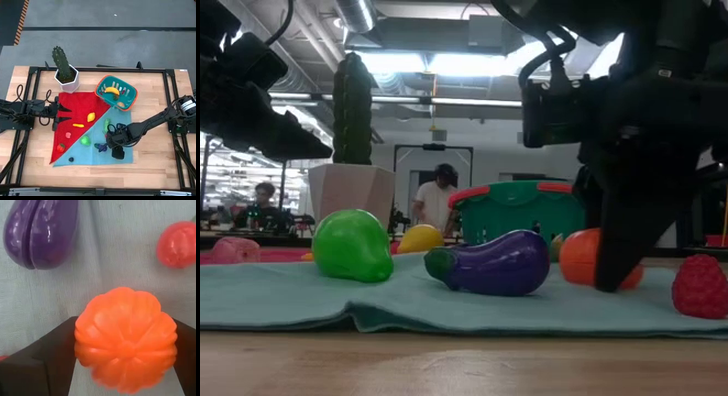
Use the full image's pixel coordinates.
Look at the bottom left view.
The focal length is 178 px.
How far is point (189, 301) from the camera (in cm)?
10.3
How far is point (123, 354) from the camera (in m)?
0.08
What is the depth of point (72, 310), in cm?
10.8
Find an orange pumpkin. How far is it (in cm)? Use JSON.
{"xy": [124, 338], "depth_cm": 7.9}
